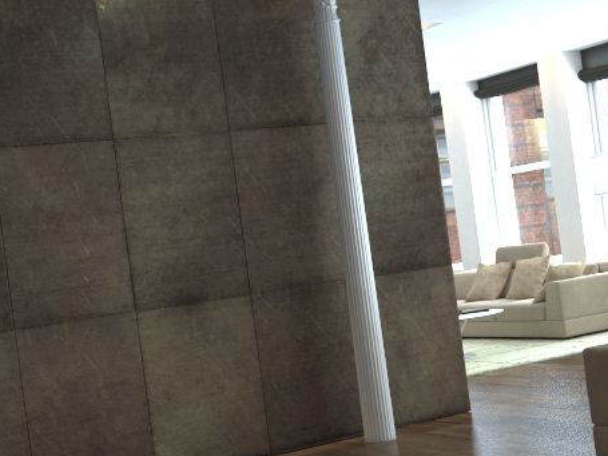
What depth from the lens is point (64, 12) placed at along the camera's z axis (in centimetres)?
676

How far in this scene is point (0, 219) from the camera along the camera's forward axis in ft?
21.3

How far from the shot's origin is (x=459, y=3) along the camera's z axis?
947cm

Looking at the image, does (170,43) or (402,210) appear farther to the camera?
(402,210)

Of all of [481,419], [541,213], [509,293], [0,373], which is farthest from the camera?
[541,213]

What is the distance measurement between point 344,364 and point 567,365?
2891 mm

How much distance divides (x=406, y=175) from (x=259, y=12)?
1.45 meters

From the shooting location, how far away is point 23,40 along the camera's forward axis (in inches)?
261

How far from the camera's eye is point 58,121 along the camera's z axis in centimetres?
670

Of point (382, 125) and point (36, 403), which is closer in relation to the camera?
point (36, 403)

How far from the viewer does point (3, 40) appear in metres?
6.58

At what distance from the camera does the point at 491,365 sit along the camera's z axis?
10.2m

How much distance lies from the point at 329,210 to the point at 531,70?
7.15m

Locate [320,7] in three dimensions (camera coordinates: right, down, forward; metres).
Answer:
(0.10, -1.35, 7.31)

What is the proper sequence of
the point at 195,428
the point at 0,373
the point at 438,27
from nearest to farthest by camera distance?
1. the point at 0,373
2. the point at 195,428
3. the point at 438,27

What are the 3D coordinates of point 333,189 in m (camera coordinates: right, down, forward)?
(0.19, -0.25, 7.56)

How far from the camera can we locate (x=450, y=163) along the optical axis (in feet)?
49.4

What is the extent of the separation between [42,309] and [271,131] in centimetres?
183

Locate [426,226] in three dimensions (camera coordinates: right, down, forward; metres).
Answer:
(0.82, -0.01, 7.90)

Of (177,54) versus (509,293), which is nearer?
(177,54)

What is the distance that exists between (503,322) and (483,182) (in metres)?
3.07

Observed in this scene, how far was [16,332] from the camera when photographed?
21.3 ft

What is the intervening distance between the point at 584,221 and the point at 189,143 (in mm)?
7156
